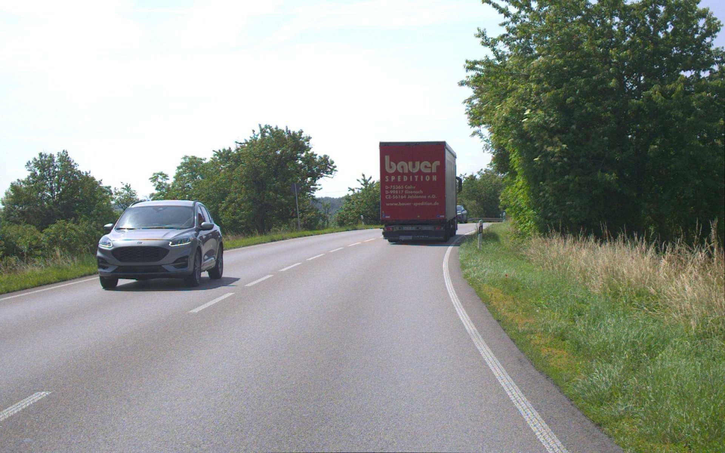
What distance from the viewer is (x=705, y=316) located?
14046 millimetres

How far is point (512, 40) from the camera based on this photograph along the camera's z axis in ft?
117

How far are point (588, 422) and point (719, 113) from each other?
26399 mm

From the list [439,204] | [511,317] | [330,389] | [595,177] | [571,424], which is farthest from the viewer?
[439,204]

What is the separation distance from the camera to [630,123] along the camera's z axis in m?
36.2

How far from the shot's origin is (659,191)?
34460 millimetres

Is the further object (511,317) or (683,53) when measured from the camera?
(683,53)

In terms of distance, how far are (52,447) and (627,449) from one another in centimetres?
359

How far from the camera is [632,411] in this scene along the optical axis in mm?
9156

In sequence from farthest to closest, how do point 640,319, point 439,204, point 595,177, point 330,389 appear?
1. point 439,204
2. point 595,177
3. point 640,319
4. point 330,389

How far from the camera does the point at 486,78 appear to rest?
38.9 meters

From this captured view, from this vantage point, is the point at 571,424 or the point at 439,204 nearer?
the point at 571,424

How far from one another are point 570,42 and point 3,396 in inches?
1040

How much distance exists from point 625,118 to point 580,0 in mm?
3742

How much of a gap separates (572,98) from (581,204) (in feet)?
9.42

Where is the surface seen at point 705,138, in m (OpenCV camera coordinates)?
(8.56, -2.04, 32.04)

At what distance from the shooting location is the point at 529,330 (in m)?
15.3

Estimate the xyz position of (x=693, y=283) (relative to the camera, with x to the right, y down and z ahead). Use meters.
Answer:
(4.26, 0.78, 16.50)

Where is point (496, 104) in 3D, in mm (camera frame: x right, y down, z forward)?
(4503, -3836, 42622)

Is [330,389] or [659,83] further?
[659,83]

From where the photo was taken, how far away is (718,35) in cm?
3416

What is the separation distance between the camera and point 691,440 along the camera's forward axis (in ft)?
26.4

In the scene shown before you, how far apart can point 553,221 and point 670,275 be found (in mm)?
15239
